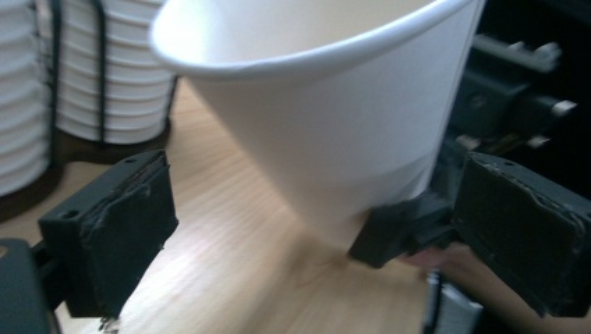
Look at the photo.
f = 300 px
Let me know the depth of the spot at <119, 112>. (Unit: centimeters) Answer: The spot at <119, 112> sits about 22.6 centimeters away.
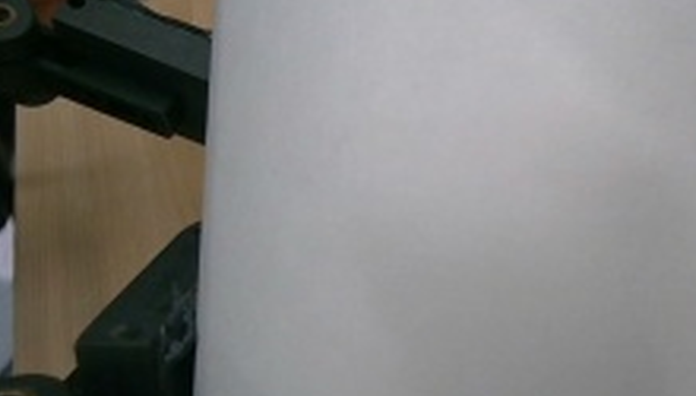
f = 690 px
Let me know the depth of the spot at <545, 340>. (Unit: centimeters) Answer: The spot at <545, 340> sits about 5.3 centimeters away.
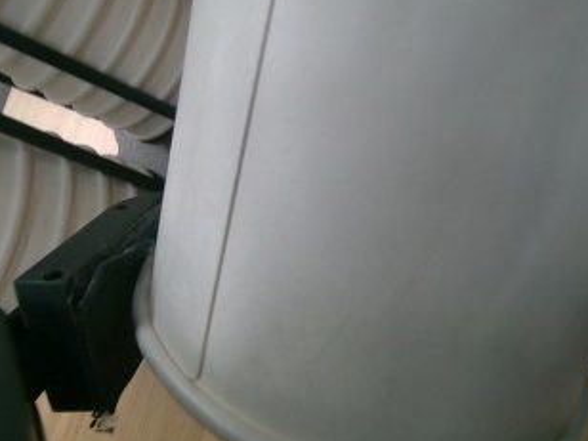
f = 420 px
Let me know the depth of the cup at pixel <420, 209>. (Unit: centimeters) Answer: The cup at pixel <420, 209> sits about 4.5 centimeters away.
